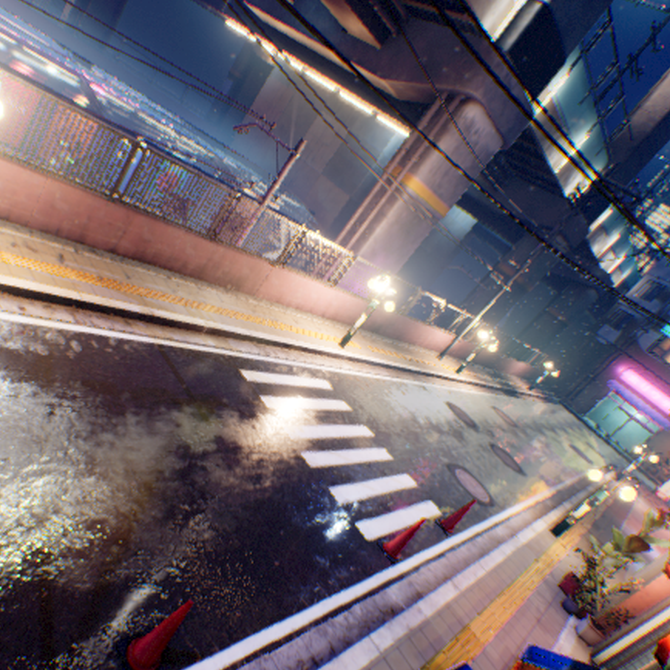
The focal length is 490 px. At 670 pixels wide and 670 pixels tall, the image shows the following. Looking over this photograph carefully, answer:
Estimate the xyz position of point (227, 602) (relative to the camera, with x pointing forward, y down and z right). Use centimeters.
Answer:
(501, 288, -116)

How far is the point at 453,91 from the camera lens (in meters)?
16.7

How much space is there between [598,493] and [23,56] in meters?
28.1

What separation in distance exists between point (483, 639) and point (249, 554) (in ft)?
12.9

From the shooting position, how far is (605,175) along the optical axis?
68.5 feet

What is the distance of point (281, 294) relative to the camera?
14.0 m

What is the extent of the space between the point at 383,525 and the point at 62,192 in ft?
26.4

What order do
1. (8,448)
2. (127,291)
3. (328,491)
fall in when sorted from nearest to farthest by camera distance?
(8,448), (328,491), (127,291)

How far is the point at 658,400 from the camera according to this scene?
1597 inches

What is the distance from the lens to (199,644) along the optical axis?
4.41 metres

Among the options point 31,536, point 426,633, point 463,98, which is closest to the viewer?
point 31,536

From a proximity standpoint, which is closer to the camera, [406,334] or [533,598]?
[533,598]

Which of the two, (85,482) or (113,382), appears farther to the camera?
(113,382)

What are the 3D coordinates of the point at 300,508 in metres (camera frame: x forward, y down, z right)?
(7.27, 2.63, -0.55)

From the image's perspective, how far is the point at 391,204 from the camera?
703 inches

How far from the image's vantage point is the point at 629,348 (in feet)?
138

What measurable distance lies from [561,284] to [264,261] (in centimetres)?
3478

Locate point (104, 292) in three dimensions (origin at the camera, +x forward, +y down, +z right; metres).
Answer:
(8.26, -0.73, -4.06)

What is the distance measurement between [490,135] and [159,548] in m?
17.6

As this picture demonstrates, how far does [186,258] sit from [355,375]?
5902mm

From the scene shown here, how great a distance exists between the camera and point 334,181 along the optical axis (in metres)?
31.5

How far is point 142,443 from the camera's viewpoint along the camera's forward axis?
6133 mm
